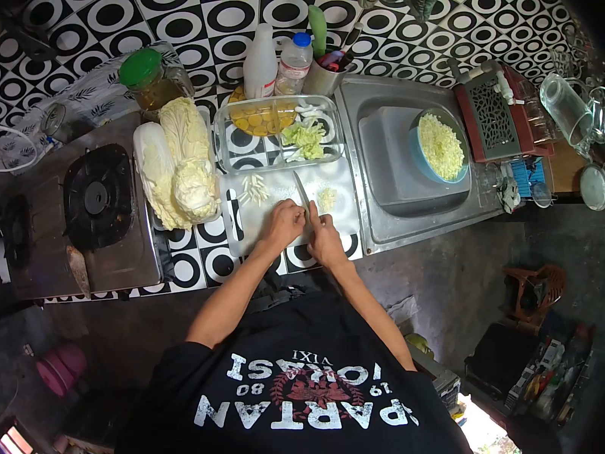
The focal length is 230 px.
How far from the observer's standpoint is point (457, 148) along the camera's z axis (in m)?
0.52

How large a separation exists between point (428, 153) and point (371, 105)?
0.23 meters

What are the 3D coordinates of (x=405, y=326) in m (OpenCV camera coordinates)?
(0.785, 0.741, 1.517)

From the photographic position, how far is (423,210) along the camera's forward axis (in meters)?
0.70

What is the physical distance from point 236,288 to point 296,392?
0.724 ft

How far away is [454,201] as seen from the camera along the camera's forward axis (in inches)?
28.59

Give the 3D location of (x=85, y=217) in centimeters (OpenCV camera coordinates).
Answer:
(-48.0, -2.1, 34.8)

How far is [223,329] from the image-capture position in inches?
13.58

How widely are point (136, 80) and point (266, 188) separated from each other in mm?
372

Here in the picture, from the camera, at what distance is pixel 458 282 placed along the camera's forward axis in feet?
5.31

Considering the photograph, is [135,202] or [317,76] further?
[317,76]

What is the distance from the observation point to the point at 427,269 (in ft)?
5.12

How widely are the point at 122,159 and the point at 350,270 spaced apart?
52.2cm

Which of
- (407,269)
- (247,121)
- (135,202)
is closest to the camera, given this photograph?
(135,202)

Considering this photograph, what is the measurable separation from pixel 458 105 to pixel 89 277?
1.27 meters

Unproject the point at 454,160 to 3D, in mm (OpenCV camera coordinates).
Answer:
(427, -183, 528)

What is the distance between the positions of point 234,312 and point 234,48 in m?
0.53

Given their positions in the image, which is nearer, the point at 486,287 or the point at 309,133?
the point at 309,133

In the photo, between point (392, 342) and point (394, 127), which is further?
point (394, 127)

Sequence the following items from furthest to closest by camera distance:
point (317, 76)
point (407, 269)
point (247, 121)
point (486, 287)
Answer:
1. point (486, 287)
2. point (407, 269)
3. point (247, 121)
4. point (317, 76)

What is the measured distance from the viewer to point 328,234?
48.2cm

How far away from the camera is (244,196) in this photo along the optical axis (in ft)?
1.73

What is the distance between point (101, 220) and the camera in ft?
1.16
